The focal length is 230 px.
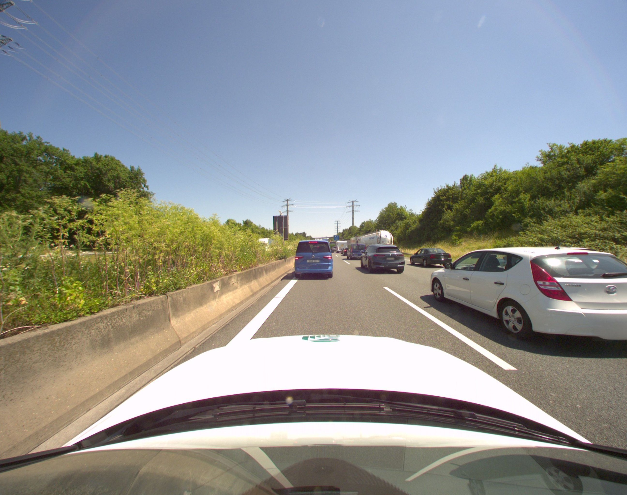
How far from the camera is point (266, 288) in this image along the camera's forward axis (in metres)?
9.02

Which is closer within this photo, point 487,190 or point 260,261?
point 260,261

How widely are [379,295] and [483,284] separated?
315cm

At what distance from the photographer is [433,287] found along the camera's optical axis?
6815 mm

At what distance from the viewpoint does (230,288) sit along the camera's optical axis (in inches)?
248

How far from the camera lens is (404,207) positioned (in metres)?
76.4

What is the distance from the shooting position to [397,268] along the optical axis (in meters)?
13.1

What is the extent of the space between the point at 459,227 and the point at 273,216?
28.6 meters

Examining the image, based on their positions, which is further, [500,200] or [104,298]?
[500,200]

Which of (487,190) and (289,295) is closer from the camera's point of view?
(289,295)

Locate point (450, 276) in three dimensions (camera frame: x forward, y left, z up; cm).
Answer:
(581, -328, -75)

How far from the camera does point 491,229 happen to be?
30.8 metres

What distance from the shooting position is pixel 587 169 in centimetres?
2267

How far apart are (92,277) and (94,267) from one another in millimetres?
188

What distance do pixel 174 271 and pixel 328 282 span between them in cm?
632

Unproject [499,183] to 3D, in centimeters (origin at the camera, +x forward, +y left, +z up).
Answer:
(3197, -2471, 839)

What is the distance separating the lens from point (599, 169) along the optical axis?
2110 centimetres

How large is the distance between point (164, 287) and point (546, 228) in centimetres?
2750

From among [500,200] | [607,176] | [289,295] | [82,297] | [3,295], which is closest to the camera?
[3,295]

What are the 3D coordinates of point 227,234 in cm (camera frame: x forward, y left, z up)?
(714, 276, 34)

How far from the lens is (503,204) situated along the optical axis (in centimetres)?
2848

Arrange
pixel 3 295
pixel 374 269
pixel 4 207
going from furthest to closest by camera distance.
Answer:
1. pixel 4 207
2. pixel 374 269
3. pixel 3 295

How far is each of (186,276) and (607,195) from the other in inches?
1098
